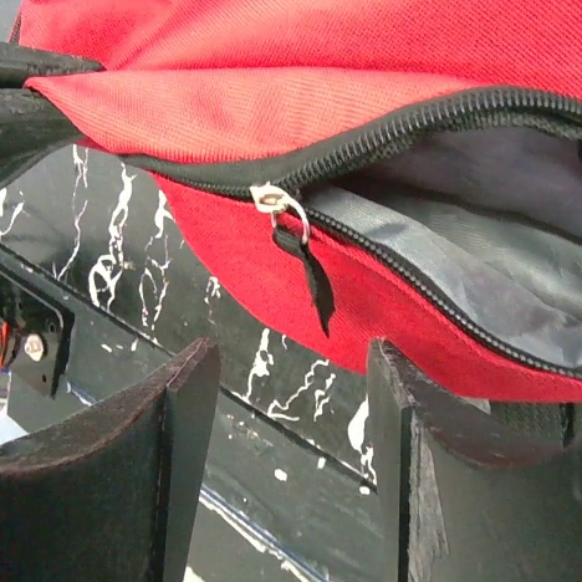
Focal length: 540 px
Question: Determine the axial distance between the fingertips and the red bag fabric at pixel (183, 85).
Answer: 2.3 inches

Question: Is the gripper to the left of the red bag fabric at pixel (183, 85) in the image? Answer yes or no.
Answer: no

